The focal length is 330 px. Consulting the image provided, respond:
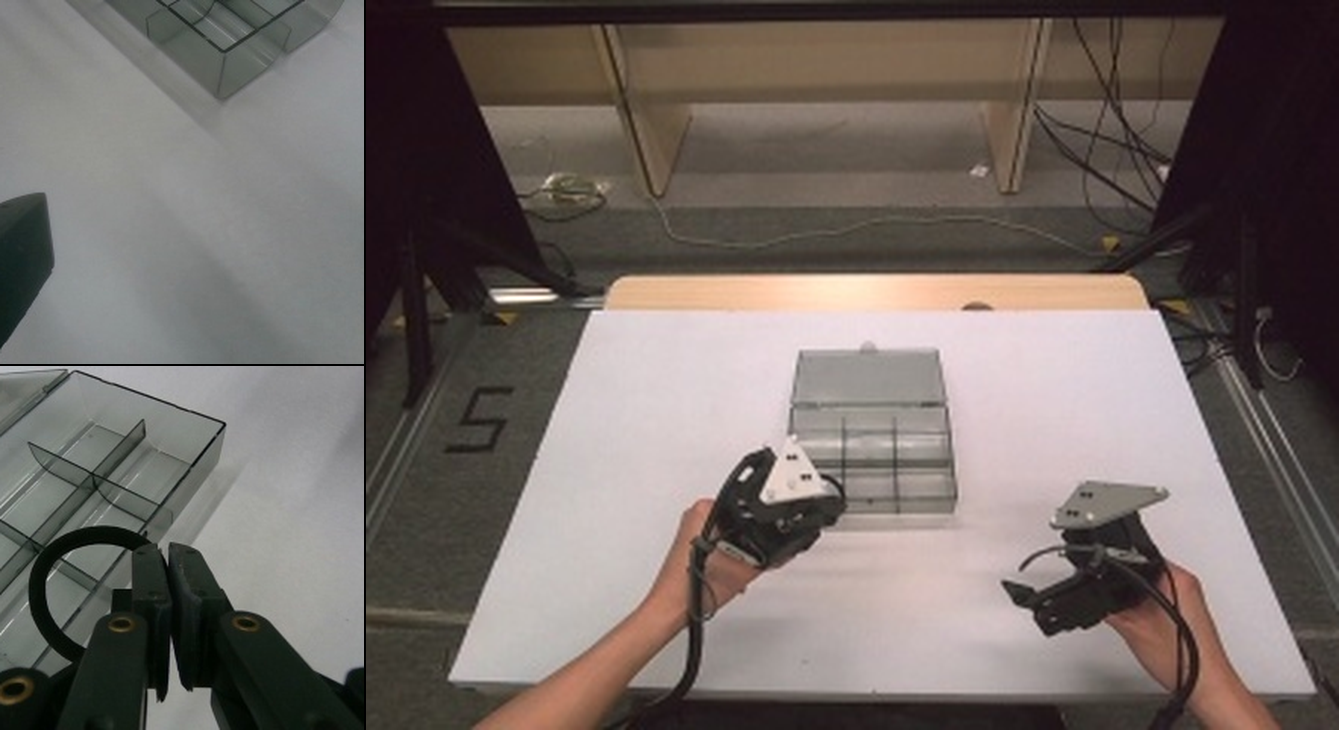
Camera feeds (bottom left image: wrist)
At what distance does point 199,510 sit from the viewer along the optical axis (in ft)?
0.740

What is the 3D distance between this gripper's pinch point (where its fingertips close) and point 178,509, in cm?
9.9

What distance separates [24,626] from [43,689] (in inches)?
5.76

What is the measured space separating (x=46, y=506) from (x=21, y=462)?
0.049m

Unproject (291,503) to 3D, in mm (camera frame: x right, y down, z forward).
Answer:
(72, -30, 231)

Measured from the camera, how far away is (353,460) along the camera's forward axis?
25.1 centimetres

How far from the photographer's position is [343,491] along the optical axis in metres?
0.237

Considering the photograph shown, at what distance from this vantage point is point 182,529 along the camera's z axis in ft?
0.715

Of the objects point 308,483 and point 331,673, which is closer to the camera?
point 331,673

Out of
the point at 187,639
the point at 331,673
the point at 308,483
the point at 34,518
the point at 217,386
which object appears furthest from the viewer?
the point at 217,386

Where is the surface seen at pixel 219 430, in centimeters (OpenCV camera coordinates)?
(2.1, -7.0, 20.0)

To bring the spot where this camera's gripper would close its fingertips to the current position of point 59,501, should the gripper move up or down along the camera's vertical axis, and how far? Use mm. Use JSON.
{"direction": "up", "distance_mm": 41}

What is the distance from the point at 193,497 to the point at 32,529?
0.113 m

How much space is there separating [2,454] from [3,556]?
0.070 m

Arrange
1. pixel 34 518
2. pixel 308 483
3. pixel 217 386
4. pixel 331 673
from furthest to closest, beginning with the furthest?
pixel 217 386
pixel 308 483
pixel 34 518
pixel 331 673

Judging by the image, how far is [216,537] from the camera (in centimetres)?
21.5

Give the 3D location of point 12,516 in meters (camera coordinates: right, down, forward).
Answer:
(-0.120, -0.022, 0.219)

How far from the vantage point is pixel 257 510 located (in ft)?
0.744

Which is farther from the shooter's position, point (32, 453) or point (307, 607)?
point (32, 453)

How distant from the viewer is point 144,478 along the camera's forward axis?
23.8cm

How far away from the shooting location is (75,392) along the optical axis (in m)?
0.237

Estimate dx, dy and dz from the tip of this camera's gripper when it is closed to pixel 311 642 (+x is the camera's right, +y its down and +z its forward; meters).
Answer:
(0.074, 0.042, 0.070)

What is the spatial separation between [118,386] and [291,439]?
134mm

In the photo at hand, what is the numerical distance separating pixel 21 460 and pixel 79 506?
0.067 meters

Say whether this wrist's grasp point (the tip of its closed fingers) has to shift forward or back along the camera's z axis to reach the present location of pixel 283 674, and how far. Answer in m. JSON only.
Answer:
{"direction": "back", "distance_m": 0.056}

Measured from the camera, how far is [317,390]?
29.1 cm

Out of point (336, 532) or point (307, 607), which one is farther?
point (336, 532)
